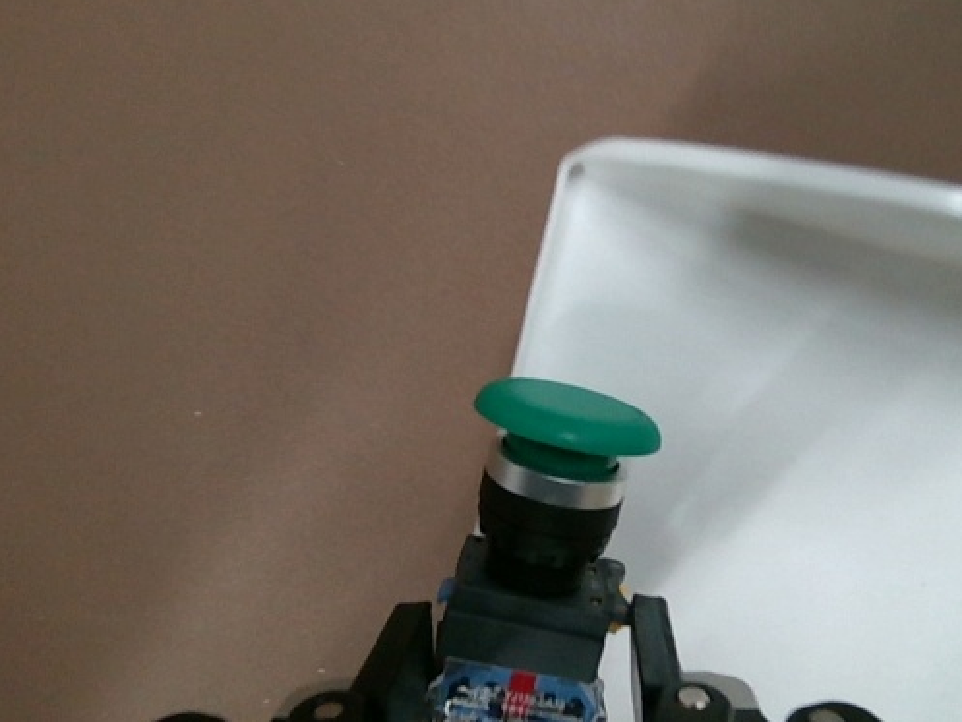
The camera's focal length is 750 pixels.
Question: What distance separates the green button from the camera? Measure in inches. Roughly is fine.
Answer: 6 inches.

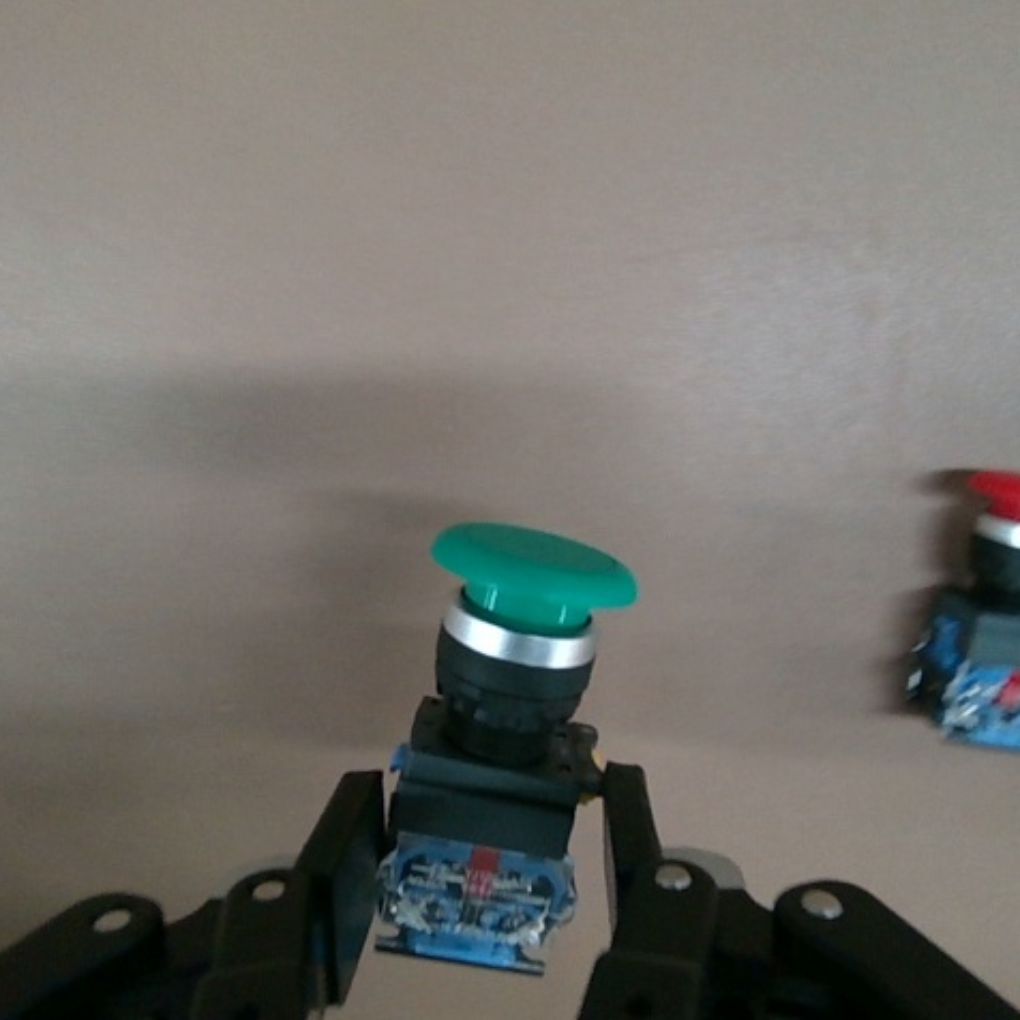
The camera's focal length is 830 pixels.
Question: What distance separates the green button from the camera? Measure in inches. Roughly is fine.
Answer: 6 inches.

